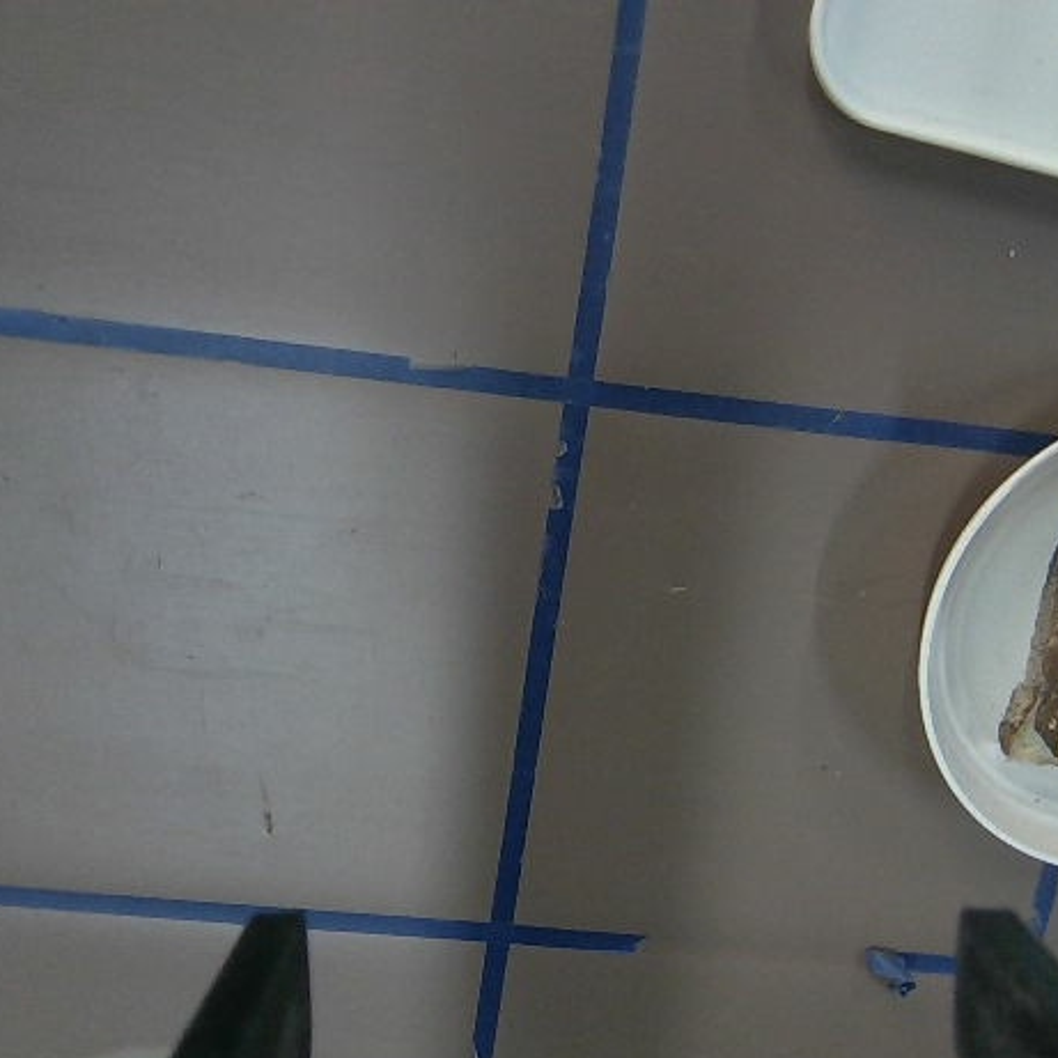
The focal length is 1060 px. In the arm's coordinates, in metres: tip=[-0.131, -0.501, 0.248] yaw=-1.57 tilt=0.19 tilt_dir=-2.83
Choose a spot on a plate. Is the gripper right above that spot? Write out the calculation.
Plate: pixel (1056, 815)
Going straight down, the gripper lands at: (533, 514)
Error right in the image ~ 0.221 m
Error up in the image ~ -0.135 m
Image right, in the arm's axes = (cos(yaw), sin(yaw)) = (cos(-1.57), sin(-1.57)) = (0.001, -1.000)
Image up, in the arm's axes = (-sin(yaw), cos(yaw)) = (1.000, 0.001)
Move = error right * image right + error up * image up = 0.221 * (0.001, -1.000) + (-0.135) * (1.000, 0.001) = (-0.135, -0.221) m
Target = tip + move = (-0.131, -0.501) + (-0.135, -0.221) = (-0.266, -0.722) m
Length of the move = sqrt((-0.135)**2 + (-0.221)**2) = 0.259 m
Lined up (within 0.02 m)? 0.259 >= 0.02, so no
